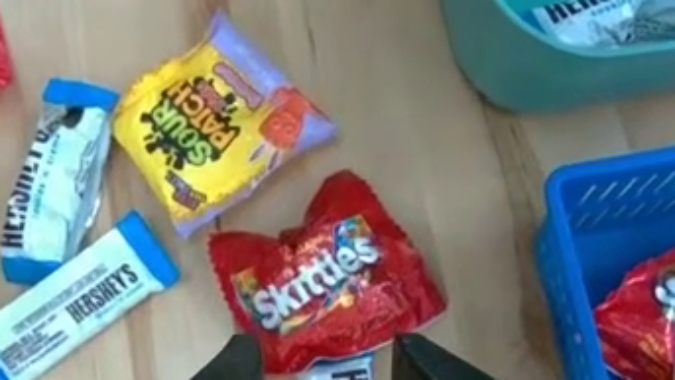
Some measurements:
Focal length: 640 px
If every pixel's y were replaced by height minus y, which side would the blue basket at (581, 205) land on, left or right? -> Right.
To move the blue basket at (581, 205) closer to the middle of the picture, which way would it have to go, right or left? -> Left.
